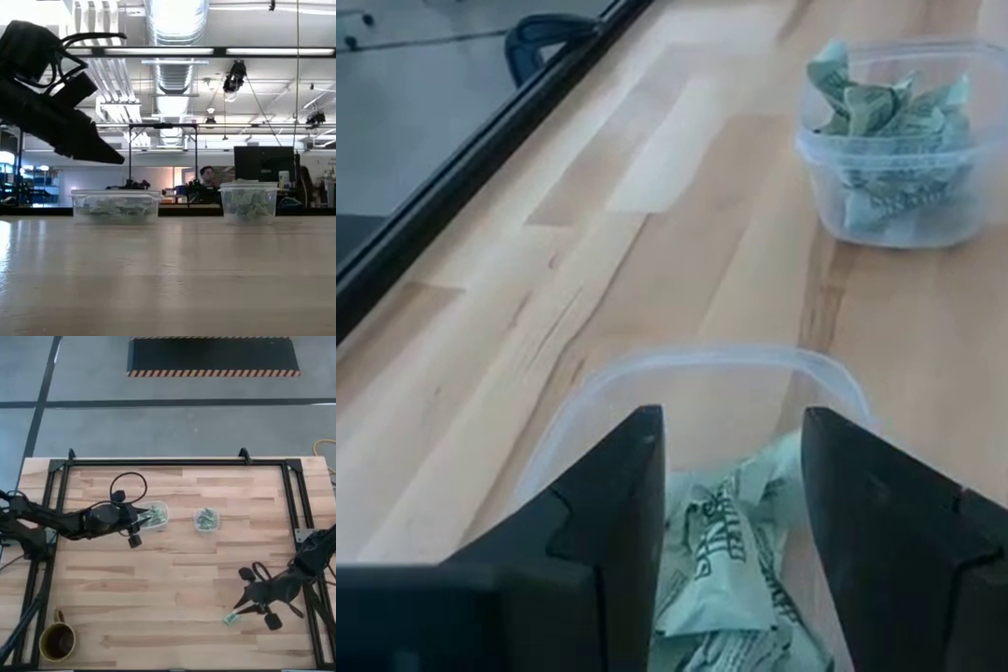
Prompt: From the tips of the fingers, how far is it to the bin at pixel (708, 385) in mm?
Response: My estimate: 136 millimeters.

